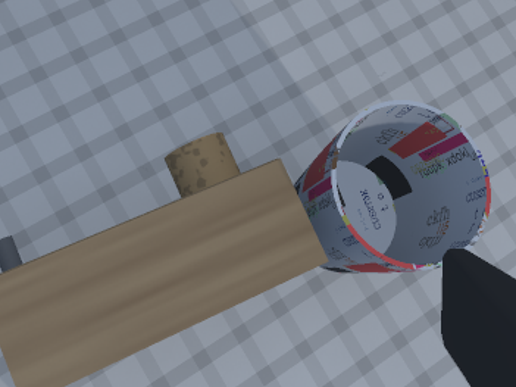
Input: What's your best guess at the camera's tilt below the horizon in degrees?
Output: 70
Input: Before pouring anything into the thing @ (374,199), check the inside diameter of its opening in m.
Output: 0.045
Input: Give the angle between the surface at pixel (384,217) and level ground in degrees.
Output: 0
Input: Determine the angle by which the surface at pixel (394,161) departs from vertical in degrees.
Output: 6
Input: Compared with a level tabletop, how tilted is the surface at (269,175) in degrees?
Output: 0
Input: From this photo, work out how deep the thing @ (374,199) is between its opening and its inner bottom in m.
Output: 0.048
